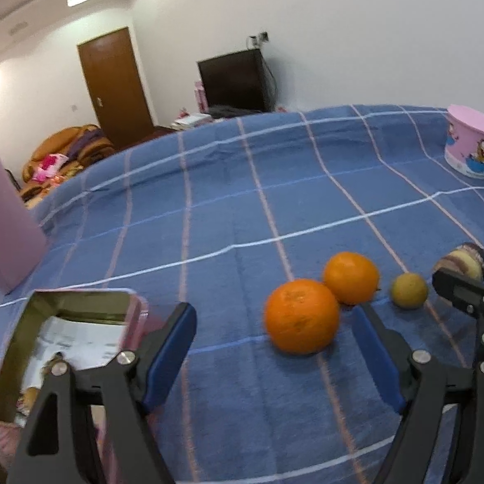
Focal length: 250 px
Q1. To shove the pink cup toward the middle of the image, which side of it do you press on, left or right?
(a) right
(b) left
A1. (a)

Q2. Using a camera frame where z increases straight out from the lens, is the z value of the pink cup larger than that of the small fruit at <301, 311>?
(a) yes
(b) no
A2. (a)

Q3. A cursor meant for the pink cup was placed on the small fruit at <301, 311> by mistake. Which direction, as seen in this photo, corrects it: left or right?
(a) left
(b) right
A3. (b)

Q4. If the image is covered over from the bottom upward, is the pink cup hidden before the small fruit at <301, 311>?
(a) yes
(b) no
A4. (b)

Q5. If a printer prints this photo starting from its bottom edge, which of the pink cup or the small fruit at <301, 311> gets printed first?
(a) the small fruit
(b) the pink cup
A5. (a)

